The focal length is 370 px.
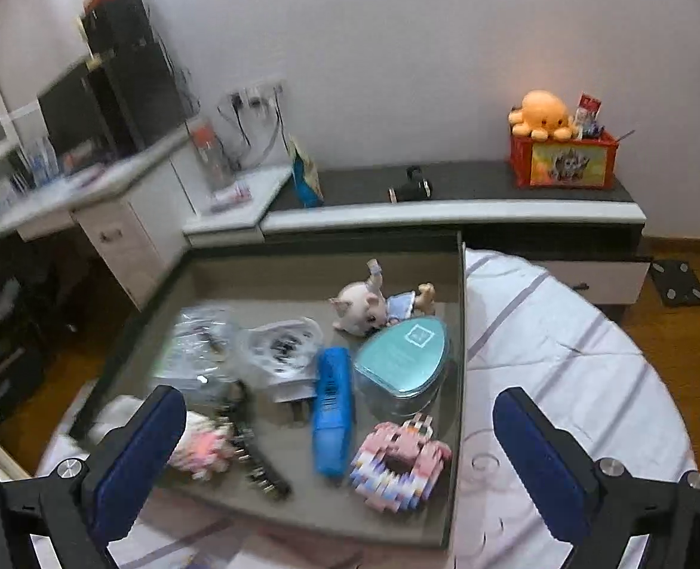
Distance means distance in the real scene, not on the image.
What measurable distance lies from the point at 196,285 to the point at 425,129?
40.48 inches

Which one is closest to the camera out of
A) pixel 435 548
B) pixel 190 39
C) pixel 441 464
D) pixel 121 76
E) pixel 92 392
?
pixel 435 548

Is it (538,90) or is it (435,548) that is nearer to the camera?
(435,548)

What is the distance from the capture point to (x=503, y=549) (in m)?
0.156

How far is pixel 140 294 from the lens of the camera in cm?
122.2

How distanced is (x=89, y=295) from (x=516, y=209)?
7.509ft

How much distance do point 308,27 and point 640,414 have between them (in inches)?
49.69

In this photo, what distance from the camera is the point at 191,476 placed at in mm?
224

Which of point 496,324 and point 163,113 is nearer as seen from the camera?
point 496,324

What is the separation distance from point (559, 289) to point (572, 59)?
1.059 m

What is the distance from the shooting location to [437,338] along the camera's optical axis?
244mm

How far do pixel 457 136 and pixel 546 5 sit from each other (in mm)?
573

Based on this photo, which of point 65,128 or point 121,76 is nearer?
point 121,76

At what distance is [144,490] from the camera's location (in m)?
0.073

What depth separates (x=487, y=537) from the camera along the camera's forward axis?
165 millimetres

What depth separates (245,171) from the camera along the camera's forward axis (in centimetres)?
139.7

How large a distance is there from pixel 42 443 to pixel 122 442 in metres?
1.742

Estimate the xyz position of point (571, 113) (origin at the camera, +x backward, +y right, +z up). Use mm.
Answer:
(-976, 751, 574)

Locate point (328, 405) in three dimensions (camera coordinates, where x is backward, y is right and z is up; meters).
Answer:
(-0.239, -0.014, -0.082)

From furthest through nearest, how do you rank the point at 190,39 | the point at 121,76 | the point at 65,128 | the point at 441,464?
the point at 65,128 > the point at 190,39 > the point at 121,76 > the point at 441,464

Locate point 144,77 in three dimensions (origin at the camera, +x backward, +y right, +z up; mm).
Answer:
(-970, -696, 712)

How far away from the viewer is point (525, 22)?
2.701 feet

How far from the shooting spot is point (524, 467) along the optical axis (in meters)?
0.085
